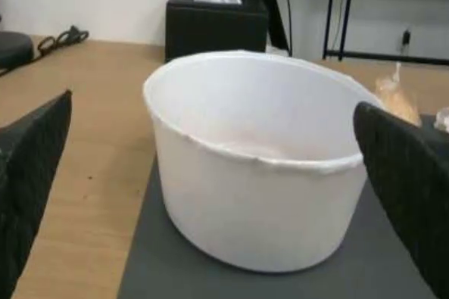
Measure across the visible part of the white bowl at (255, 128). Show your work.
Actual span ≈ 21.8 cm
Opposite edges: (228, 262), (270, 55)
Apparent span = √((270 − 228)² + (262 − 55)²) = 211 px
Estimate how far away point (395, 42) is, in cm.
294.8
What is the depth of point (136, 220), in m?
0.36
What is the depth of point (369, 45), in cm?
297.4
